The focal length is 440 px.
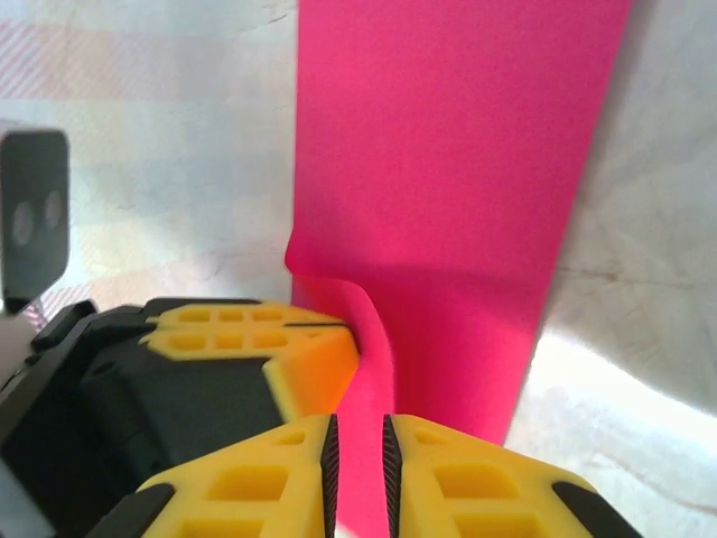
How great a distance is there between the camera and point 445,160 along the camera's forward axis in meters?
0.115

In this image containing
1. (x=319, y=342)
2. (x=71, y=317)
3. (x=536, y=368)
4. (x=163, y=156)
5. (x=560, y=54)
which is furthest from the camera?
(x=163, y=156)

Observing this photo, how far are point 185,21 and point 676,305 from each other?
19.7 centimetres

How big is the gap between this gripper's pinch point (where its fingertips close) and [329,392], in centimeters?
4.6

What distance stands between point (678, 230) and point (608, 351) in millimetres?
31

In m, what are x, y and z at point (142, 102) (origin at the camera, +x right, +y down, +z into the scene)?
(-0.109, -0.087, 0.226)

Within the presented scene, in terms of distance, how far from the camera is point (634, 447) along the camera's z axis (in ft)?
0.331

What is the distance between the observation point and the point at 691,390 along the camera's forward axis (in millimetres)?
90

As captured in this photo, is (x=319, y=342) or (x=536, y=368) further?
(x=319, y=342)

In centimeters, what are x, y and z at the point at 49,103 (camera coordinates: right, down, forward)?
(-23.3, -12.8, 33.4)

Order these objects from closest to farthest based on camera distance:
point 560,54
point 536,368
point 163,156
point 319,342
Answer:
point 560,54, point 536,368, point 319,342, point 163,156

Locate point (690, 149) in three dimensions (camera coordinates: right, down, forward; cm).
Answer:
(6.2, -2.2, 8.0)

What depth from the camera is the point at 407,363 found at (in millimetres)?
144

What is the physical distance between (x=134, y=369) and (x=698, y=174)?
0.130 meters

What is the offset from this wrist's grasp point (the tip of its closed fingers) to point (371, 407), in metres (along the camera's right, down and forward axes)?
(0.005, 0.015, 0.069)

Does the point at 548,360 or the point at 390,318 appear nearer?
the point at 548,360

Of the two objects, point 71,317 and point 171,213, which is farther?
point 171,213

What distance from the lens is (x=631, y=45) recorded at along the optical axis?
0.082 metres

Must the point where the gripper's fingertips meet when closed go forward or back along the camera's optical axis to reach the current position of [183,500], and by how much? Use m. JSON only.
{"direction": "back", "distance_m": 0.034}

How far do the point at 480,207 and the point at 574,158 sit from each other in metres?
0.025

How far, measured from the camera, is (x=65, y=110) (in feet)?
1.028

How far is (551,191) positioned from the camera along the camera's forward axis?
9.9cm

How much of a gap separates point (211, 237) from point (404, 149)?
124 mm

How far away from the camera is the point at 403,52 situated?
4.54 inches

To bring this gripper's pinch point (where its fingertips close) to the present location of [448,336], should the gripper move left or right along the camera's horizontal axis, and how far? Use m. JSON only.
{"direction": "right", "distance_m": 0.027}

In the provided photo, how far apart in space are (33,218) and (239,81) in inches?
3.45

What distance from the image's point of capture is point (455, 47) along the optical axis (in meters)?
0.105
